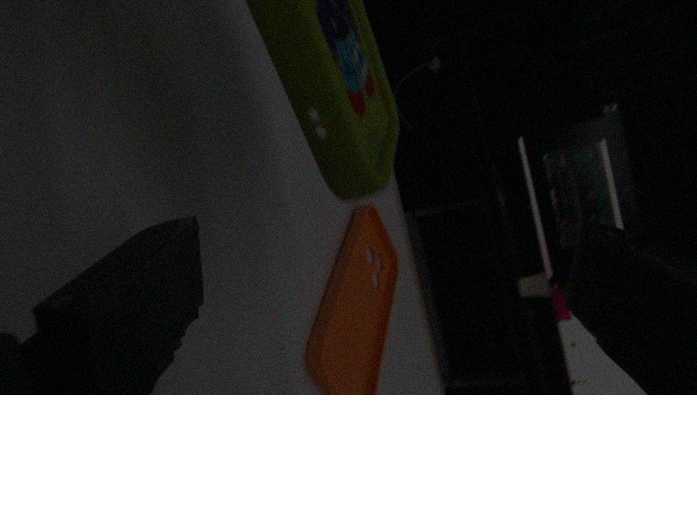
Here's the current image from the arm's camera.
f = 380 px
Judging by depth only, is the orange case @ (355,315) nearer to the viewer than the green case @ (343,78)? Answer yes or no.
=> no
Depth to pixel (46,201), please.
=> 10.7 centimetres
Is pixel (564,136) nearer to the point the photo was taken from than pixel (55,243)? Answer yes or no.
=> no
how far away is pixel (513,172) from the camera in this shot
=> 145.1 centimetres
